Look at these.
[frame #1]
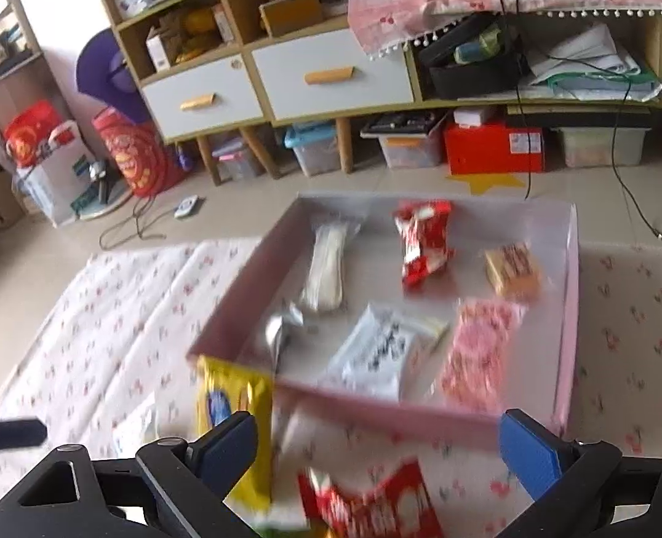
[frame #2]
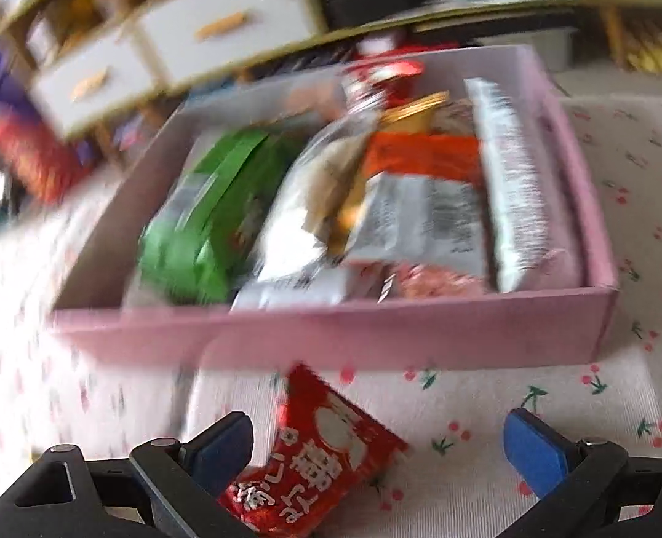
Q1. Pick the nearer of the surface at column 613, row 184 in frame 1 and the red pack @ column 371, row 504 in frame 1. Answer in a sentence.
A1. The nearer one is the red pack @ column 371, row 504 in frame 1.

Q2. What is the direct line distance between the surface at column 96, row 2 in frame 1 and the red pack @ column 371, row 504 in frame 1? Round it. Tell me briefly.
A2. 176 cm or so.

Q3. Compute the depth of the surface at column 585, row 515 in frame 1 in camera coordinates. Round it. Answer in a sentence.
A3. I'd say 6 cm.

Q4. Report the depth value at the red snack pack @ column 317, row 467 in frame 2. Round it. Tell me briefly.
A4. About 13 cm from the camera.

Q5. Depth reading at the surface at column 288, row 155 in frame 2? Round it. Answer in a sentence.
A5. I'd estimate 25 cm.

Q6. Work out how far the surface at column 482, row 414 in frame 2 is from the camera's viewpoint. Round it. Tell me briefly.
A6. 15 cm or so.

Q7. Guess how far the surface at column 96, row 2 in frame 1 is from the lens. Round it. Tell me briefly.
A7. 129 cm, roughly.

